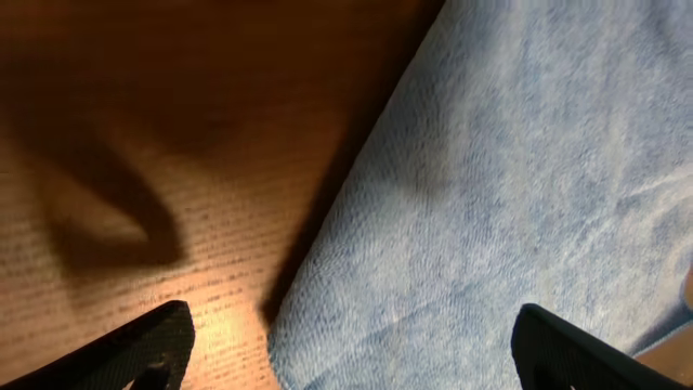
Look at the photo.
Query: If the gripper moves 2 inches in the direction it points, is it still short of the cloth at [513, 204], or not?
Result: yes
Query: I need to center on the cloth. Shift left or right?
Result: right
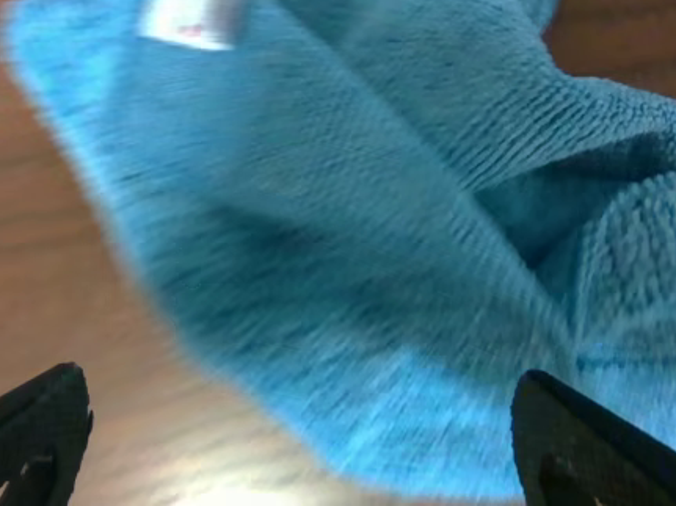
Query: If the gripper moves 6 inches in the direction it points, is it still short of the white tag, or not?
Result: no
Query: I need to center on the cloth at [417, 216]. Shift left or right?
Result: right
